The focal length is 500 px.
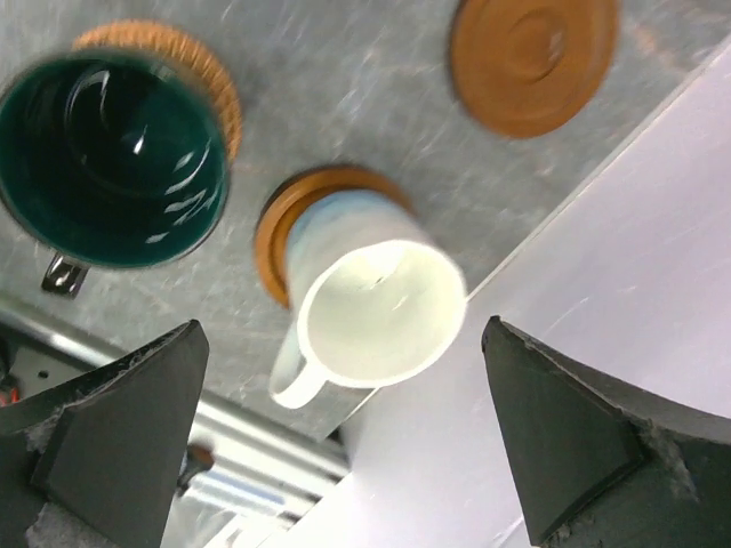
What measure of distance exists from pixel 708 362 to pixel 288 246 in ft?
0.819

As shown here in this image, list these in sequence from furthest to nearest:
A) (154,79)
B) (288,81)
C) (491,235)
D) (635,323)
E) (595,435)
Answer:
(491,235) > (635,323) > (288,81) > (154,79) > (595,435)

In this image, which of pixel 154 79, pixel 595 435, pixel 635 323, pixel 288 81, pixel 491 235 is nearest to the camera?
pixel 595 435

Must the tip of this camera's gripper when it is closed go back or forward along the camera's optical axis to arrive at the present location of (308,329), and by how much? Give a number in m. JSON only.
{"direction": "forward", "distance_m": 0.095}

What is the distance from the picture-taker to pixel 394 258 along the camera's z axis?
31.9 cm

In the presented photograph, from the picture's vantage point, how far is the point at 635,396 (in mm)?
89

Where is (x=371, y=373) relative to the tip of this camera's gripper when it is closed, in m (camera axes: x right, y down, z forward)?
(0.010, 0.037, 0.121)

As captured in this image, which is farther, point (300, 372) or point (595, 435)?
point (300, 372)

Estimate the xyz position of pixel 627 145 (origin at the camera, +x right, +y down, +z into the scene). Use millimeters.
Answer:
(198, -97, 378)

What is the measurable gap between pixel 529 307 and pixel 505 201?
0.095 meters

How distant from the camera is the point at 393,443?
16.68 inches

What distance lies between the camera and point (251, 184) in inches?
11.79

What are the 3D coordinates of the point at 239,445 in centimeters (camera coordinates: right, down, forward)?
(-10.2, 13.9, 39.6)

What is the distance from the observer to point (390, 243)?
0.234 m

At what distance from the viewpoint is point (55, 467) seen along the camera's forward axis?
0.071m

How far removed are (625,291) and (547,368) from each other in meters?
0.279

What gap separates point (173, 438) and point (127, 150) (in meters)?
0.198

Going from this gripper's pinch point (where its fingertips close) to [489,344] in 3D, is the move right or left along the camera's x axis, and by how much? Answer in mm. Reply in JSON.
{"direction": "right", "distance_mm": 43}

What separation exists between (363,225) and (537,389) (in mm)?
153

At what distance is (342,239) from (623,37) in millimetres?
236

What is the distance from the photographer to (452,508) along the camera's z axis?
13.83 inches

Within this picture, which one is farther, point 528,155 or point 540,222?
point 540,222

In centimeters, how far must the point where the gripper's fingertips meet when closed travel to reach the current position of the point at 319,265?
9.3

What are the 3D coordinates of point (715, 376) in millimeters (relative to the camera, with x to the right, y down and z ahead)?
(194, 57, 278)

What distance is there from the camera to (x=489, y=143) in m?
0.331

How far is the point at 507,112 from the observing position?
0.315 metres
